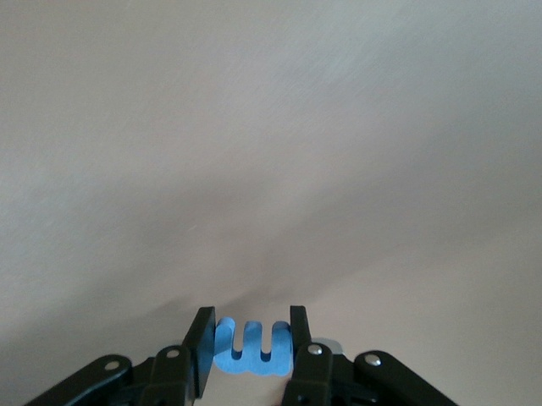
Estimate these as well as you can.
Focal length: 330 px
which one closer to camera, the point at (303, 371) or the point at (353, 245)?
the point at (303, 371)
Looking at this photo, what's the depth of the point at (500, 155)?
20.9 centimetres
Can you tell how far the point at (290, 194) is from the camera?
19.4 centimetres
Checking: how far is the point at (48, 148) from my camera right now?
17.2 centimetres
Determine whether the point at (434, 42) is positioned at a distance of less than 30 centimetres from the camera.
yes
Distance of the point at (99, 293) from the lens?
18.9 centimetres
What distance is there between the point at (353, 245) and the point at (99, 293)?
15.4 centimetres
